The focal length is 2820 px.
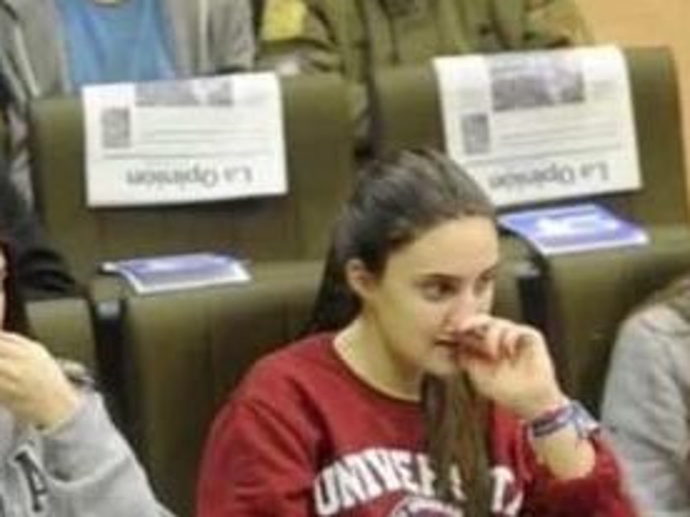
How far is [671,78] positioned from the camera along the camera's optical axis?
13.6 feet

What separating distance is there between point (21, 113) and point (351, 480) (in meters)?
1.44

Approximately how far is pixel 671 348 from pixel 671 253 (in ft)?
1.01

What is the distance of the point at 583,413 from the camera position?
9.67 ft

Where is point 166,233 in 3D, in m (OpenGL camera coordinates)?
(-0.26, 0.04, -4.12)

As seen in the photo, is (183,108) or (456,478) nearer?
(456,478)

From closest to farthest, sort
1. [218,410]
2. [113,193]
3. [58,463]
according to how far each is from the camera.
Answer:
[58,463]
[218,410]
[113,193]

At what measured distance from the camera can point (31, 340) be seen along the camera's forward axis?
2842 millimetres

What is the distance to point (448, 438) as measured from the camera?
9.61 ft

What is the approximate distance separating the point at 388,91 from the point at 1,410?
1.34m

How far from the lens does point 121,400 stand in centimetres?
340

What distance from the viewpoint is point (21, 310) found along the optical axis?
2934mm

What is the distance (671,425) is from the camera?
308 cm

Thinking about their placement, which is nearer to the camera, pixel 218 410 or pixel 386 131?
pixel 218 410

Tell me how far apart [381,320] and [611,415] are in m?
0.33

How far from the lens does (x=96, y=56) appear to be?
4.56m

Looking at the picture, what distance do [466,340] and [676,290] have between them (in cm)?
38

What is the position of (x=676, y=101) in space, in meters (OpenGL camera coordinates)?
(0.49, 0.23, -4.18)

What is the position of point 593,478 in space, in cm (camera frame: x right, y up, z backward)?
(25, -22, -286)

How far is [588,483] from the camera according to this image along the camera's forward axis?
286cm

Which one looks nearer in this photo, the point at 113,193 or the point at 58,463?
the point at 58,463

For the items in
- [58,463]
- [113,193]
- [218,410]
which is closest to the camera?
[58,463]

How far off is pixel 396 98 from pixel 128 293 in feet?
2.44
